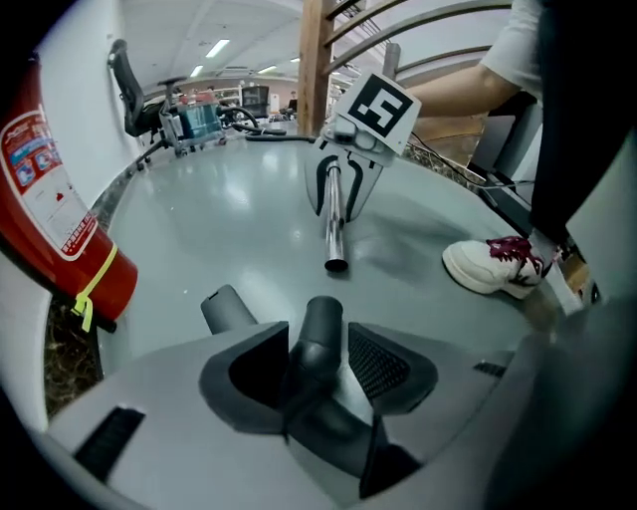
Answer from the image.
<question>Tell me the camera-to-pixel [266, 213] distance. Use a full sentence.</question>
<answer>From the viewpoint of this photo, pixel [266, 213] is 301 mm away.</answer>
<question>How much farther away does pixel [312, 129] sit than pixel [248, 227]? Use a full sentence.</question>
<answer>From the viewpoint, pixel [312, 129] is farther than pixel [248, 227] by approximately 652 mm.</answer>
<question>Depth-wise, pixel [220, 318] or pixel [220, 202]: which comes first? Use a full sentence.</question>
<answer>Between pixel [220, 318] and pixel [220, 202], the one closer to the camera is pixel [220, 318].</answer>
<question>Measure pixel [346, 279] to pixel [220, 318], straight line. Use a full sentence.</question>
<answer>Taking depth into account, pixel [346, 279] and pixel [220, 318] are 166 mm apart.</answer>
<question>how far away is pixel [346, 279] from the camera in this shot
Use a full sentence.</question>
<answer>The range from the camera to pixel [346, 279] is 209 mm.</answer>
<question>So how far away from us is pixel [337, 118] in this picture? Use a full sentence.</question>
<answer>The distance from the camera to pixel [337, 118] is 139 mm.</answer>
